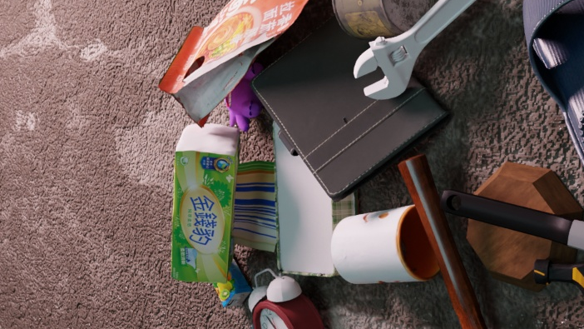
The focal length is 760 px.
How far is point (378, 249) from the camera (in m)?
0.81
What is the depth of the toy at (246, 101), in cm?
104.6
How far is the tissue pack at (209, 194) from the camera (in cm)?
102.1
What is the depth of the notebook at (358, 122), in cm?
88.7
